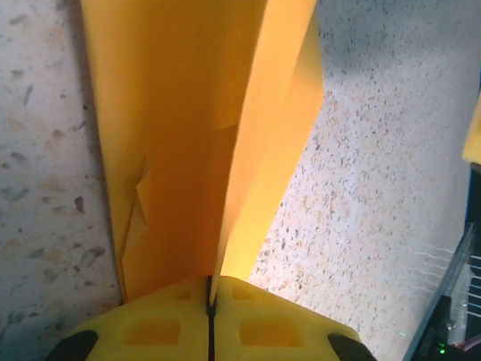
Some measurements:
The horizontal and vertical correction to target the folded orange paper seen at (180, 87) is zero inches to the left and two inches up.
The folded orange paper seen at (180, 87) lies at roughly three inches from the camera.
